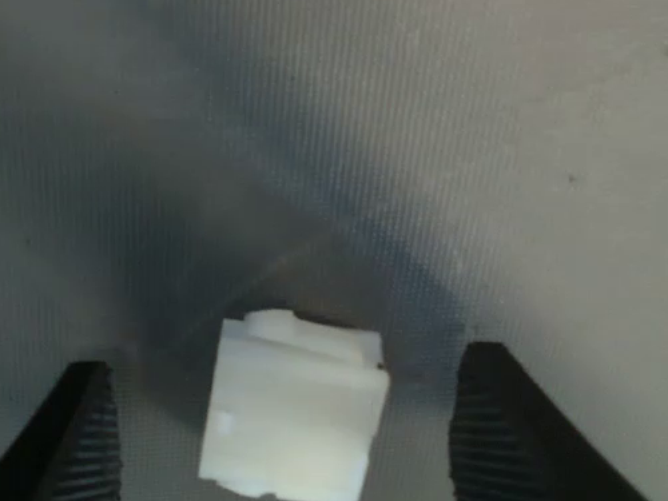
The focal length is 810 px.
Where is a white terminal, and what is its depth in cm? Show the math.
Position in the image: (299, 388)
Edge pixels: (212, 394), (378, 422)
Apparent size = sqrt((378 - 212)**2 + (422 - 394)**2) = 168 px
True size ~ 2.4 cm
Depth = focal length * true size / apparent size = 810 * 2.4 / 168 = 11.6 cm
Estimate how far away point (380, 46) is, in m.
0.11
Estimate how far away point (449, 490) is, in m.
0.14
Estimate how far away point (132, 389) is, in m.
0.13
